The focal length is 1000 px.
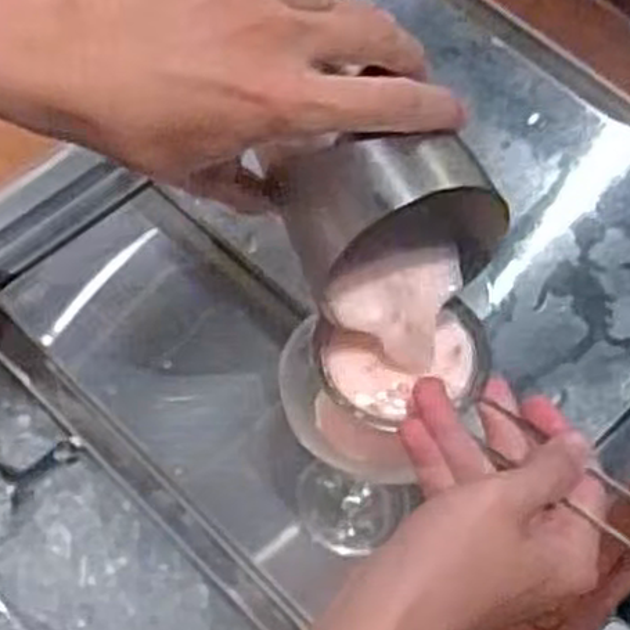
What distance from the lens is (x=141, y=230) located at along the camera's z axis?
28.35 inches

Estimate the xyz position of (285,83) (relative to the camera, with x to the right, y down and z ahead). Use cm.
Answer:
(-1.1, -8.5, 38.3)

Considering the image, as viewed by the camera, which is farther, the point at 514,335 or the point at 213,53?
the point at 514,335

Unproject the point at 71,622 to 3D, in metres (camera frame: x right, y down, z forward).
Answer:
(-0.176, 0.222, 0.697)

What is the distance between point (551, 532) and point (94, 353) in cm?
37.6

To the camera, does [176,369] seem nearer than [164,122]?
No

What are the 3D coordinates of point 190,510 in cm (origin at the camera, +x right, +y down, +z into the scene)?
(-8.0, 12.5, 63.0)

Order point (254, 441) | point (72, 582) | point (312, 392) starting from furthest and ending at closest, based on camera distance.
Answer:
point (72, 582) → point (254, 441) → point (312, 392)

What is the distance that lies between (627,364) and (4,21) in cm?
45.0

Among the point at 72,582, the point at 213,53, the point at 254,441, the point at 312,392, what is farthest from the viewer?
the point at 72,582

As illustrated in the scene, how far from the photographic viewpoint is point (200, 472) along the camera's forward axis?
63.6cm

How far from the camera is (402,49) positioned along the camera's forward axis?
16.76 inches

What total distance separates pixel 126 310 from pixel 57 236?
0.242 ft

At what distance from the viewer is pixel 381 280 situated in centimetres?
45.8

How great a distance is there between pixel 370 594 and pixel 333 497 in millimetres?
246

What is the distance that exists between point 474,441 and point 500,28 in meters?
0.46

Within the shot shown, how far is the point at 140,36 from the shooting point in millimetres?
385

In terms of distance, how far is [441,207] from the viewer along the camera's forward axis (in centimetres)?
40.4

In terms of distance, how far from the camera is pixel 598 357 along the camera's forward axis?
2.185ft

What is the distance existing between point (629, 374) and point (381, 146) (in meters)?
0.33

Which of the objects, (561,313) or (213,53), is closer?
(213,53)

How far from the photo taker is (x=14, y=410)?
753 mm

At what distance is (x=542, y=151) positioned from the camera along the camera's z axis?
0.75 metres
